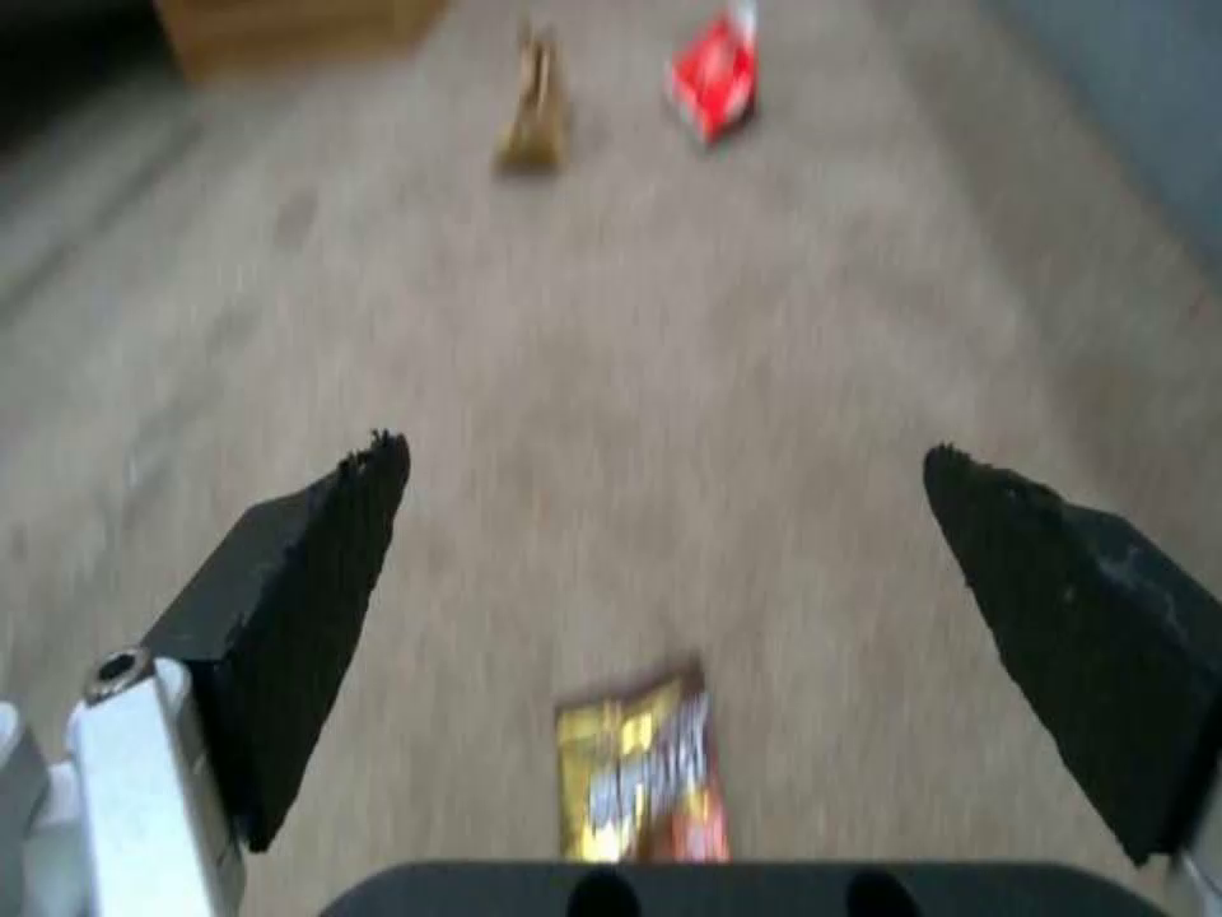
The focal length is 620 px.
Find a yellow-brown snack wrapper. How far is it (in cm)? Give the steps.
Pixel: (638, 755)
Edges: (559, 769), (715, 761)
Size in the image = √((715 - 559)² + (769 - 761)²) = 156 px
Actual size ≈ 7.3 cm
Depth = focal length × actual size / size in the image = 620 × 7.3 / 156 = 29.0 cm
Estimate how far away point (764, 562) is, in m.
0.344
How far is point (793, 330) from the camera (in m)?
0.452
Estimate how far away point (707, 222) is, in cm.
55.2
